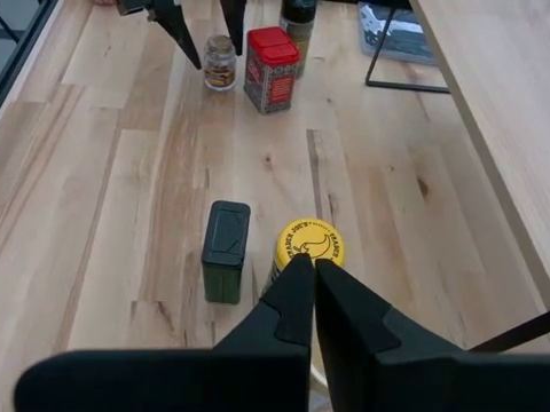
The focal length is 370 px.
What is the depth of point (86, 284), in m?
0.330
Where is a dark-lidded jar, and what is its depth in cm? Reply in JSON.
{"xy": [220, 68], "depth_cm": 46.8}
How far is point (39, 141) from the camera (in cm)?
41.0
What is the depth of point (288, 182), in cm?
42.3
